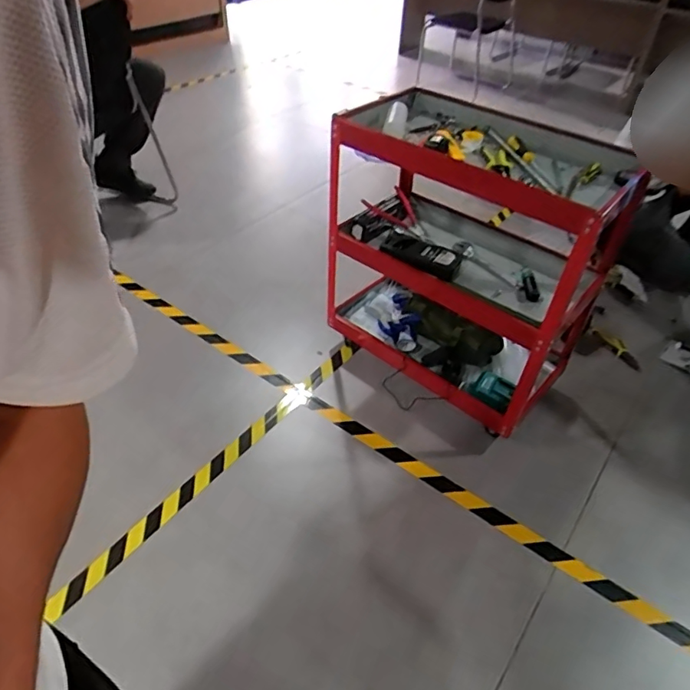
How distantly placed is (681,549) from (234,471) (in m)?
1.07

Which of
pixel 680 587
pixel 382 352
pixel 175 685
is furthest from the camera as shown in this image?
pixel 382 352

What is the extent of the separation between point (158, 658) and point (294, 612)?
0.28m

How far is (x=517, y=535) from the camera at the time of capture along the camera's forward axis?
1240 mm

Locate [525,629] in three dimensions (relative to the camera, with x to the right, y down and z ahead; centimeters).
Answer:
(37.2, 58.5, 109.9)

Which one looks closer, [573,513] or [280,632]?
[280,632]

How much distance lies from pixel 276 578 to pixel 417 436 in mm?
536

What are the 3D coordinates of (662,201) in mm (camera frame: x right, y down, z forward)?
(999, -452, 1677)

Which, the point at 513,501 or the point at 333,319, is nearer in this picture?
the point at 513,501

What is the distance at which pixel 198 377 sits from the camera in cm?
164.5

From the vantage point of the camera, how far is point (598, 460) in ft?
4.42

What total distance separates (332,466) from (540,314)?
25.48 inches

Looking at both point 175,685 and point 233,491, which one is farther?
point 233,491

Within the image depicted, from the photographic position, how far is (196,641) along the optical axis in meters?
1.08

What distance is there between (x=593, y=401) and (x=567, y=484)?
324 mm

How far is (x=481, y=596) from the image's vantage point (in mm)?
1150

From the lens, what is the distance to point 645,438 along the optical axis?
1409 millimetres

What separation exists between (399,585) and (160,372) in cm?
94.2

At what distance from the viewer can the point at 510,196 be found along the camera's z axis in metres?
1.05

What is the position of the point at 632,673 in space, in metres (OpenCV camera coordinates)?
(0.558, 0.637, 1.036)

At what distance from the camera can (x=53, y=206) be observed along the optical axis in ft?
0.56

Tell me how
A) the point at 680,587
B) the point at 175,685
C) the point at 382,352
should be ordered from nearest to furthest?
the point at 175,685 → the point at 680,587 → the point at 382,352

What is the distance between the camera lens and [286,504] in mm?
1319
